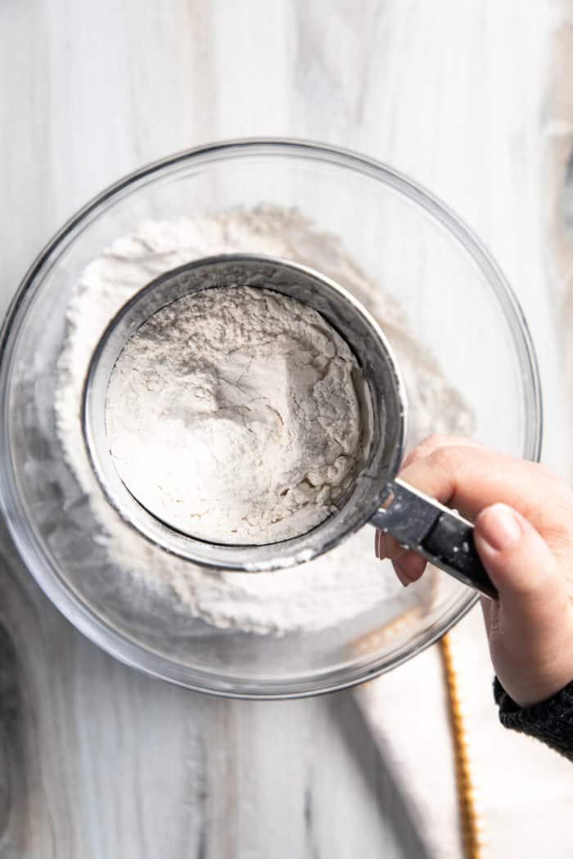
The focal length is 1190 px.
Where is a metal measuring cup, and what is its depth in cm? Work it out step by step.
Position in the image: (378, 412)
Edges: (124, 306), (495, 591)
Apparent span = sqrt((495 - 124)**2 + (591 - 306)**2) = 468 px
True span ~ 13.8 cm
Distance from the camera = focal length * true span / apparent span = 1190 * 13.8 / 468 = 35.1 cm
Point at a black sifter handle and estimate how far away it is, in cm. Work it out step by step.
Position in the image: (434, 534)
Edges: (387, 495), (498, 595)
Apparent span = sqrt((498 - 387)**2 + (595 - 495)**2) = 149 px
True span ~ 4.0 cm
Distance from the camera = focal length * true span / apparent span = 1190 * 4.0 / 149 = 31.9 cm
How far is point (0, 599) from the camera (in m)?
0.42
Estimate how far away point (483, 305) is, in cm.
41.6
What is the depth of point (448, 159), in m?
0.45
